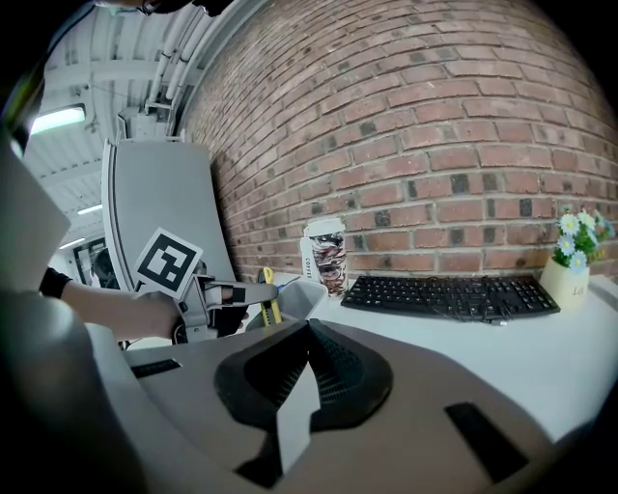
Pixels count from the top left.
Which is closest to the camera between pixel (x=250, y=268) and pixel (x=356, y=223)?
Answer:
pixel (x=356, y=223)
i need the depth for pixel (x=372, y=195)
Use centimeters. Number only.
Answer:
33.3
What's the z-distance of pixel (x=314, y=382) from the camera? Use centimeters. Number only.
Answer:
14.8
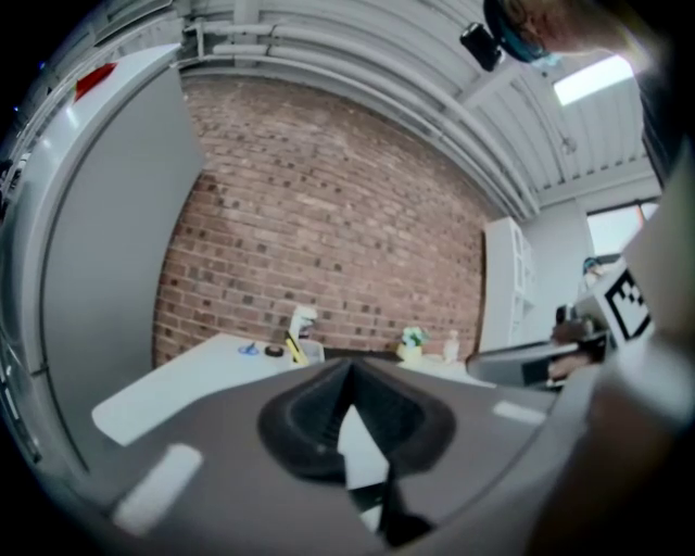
Which is closest to the camera between pixel (x=478, y=274) and pixel (x=223, y=406)?
Answer:
pixel (x=223, y=406)
i need the depth for pixel (x=478, y=156)
Use centimeters. Number only.
Answer:
110.1
What's the z-distance of pixel (x=249, y=348) from the camera? Use centimeters. Number only.
Answer:
51.1
